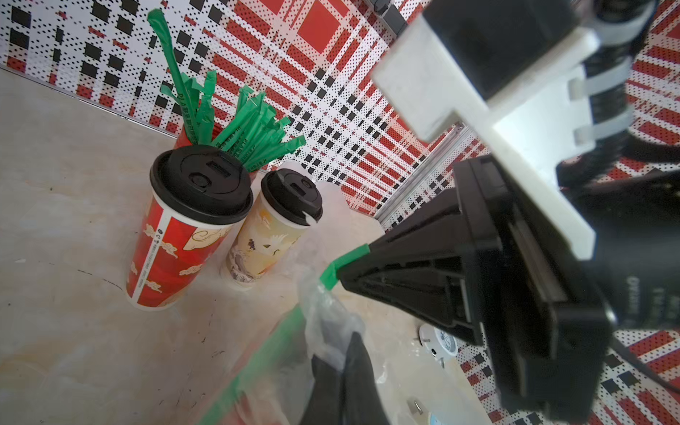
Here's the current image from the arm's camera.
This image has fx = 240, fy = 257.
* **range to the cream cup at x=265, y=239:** 31.8 centimetres
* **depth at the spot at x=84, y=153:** 36.6 centimetres
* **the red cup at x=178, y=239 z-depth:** 22.2 centimetres
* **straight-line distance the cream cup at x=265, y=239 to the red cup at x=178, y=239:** 10.8 centimetres
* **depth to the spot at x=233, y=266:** 35.2 centimetres
